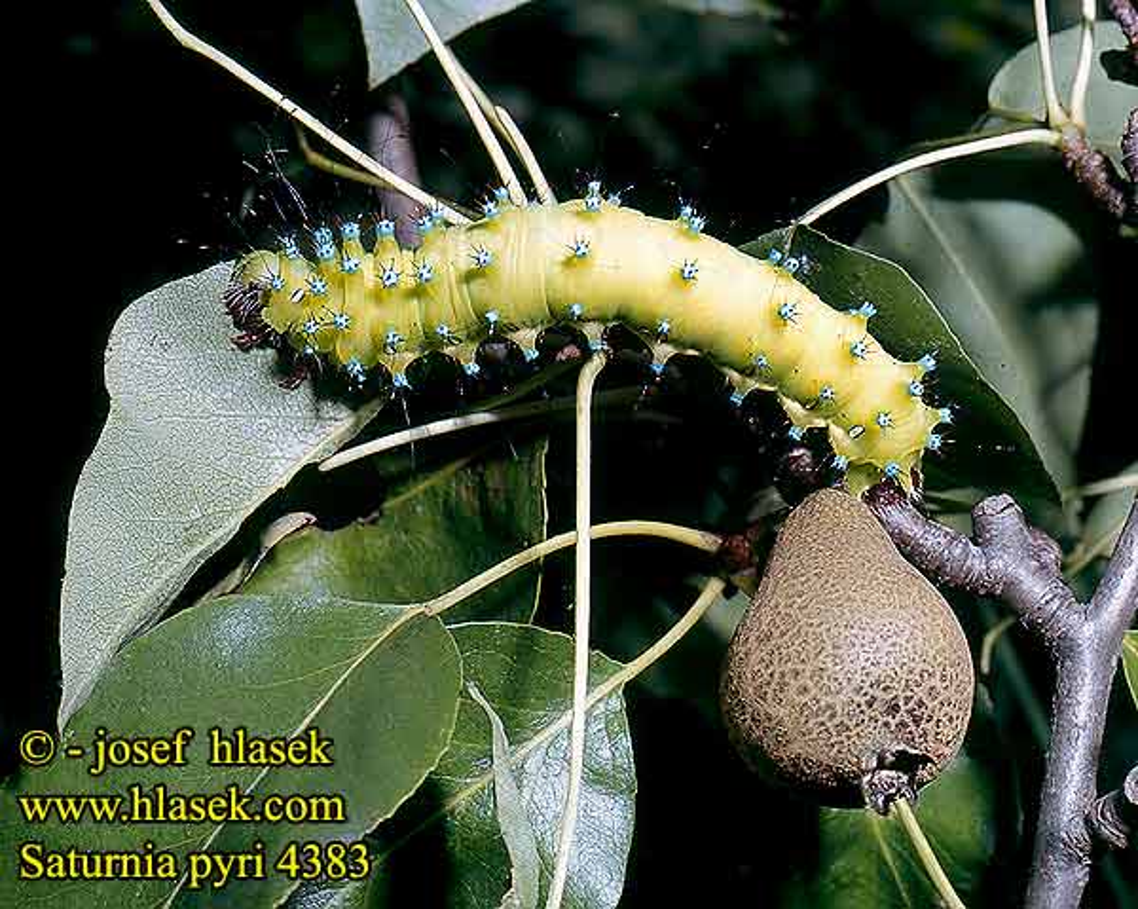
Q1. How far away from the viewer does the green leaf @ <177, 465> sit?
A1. approx. 305 millimeters

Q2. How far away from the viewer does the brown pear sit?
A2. approx. 276 millimeters

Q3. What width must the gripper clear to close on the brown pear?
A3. approx. 29 millimeters

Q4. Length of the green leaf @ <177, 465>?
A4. approx. 62 millimeters

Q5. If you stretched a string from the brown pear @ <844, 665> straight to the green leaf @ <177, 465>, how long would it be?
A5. approx. 90 millimeters

